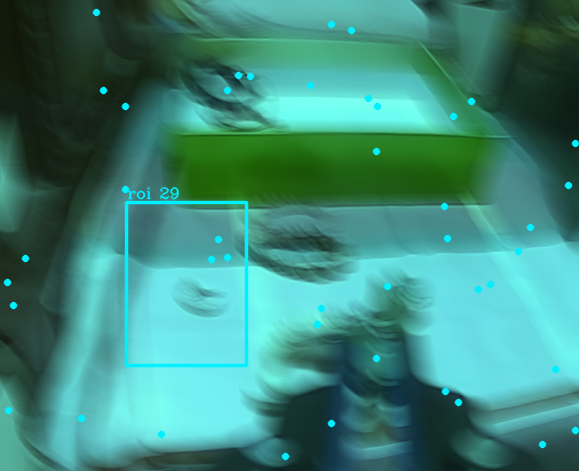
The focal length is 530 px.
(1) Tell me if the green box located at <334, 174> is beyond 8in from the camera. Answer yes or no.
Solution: yes
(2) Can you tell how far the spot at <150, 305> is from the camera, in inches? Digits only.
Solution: 14.0
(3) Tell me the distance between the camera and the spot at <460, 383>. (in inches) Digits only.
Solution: 12.7
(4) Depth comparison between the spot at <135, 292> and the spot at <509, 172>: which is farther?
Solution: spot at <509, 172>
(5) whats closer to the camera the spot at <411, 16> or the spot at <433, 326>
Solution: spot at <433, 326>
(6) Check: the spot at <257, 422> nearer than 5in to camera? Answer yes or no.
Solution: no
